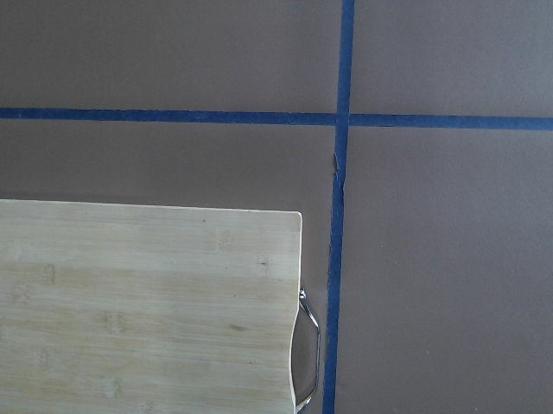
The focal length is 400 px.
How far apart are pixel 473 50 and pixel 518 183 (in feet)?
0.37

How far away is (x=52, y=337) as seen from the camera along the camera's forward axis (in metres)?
0.35

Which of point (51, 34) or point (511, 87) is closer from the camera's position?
point (511, 87)

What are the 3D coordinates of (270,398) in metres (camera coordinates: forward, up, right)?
(0.337, -0.163, -0.006)

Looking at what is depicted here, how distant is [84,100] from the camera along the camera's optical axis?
1.168 feet

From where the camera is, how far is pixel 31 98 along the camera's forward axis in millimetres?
360

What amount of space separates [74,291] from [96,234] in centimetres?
5.4

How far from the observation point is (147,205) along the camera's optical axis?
0.35 meters

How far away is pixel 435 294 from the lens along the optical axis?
334 mm

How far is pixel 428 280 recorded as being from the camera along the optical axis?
33.4cm

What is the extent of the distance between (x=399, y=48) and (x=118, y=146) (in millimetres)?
255

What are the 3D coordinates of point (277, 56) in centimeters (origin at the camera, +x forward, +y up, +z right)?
(33.8, 12.7, 0.0)

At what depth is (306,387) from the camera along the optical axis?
1.133 ft

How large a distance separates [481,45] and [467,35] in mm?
14

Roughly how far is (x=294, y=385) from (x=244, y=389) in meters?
0.04

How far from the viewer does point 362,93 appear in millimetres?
333

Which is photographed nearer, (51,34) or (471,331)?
(471,331)

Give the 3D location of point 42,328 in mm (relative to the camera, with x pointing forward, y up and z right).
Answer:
(351, -108, -207)

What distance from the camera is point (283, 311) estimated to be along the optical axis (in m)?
0.33

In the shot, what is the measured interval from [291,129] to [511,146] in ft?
0.59

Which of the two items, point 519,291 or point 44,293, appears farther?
point 44,293
